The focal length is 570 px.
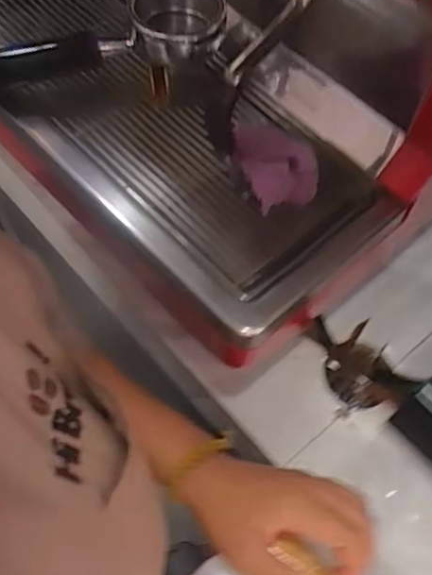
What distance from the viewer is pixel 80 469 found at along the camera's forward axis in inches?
11.47

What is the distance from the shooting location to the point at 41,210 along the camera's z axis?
0.703 m

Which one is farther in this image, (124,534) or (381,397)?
(381,397)

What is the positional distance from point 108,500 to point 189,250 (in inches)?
7.16

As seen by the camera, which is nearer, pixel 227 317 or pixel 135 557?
pixel 135 557

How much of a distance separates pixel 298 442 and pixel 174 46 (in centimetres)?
33.7

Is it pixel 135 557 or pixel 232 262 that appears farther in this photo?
pixel 232 262

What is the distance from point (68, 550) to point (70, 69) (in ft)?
1.110

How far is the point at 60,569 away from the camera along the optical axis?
262 millimetres

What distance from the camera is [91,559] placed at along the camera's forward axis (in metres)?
0.280

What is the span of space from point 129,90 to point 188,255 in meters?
0.173

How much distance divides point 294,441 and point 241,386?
0.069 metres

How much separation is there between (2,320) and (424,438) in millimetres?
358

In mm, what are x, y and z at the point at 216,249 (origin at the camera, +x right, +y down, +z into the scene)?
(1, -26, 408)

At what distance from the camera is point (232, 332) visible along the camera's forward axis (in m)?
0.375

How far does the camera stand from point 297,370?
0.537 meters

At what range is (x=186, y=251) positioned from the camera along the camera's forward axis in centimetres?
40.8

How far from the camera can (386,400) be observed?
1.683ft

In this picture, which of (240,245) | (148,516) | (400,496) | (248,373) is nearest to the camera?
(148,516)

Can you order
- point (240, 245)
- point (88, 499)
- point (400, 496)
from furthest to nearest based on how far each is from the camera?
point (400, 496) → point (240, 245) → point (88, 499)

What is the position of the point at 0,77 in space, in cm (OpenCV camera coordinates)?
(-16.1, -15.6, 45.1)

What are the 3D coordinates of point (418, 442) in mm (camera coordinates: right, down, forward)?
(174, 134, 480)

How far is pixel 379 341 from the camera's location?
0.567 metres
